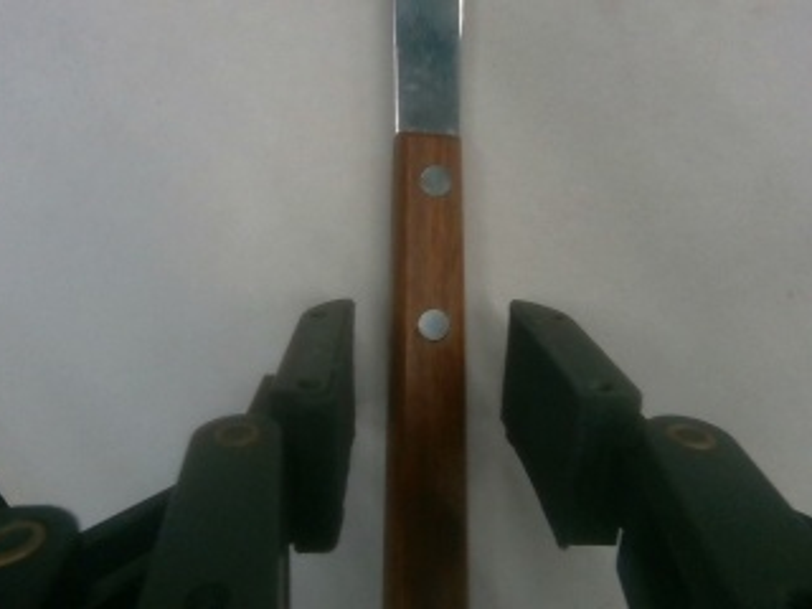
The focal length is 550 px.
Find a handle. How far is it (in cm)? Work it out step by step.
Position in the image: (425, 242)
Edges: (392, 371), (463, 371)
Size in pixels = 463 - 392 = 71 px
True size ≈ 1.1 cm
Distance from the camera = focal length * true size / size in pixels = 550 * 1.1 / 71 = 8.5 cm
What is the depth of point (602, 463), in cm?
6.9
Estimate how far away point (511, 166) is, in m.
0.114
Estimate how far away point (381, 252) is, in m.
0.115
